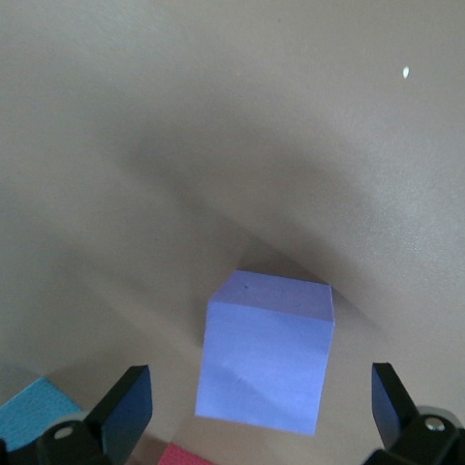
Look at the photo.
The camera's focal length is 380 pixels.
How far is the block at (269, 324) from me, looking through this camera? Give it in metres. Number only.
0.170

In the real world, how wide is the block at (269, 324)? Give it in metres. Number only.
0.057

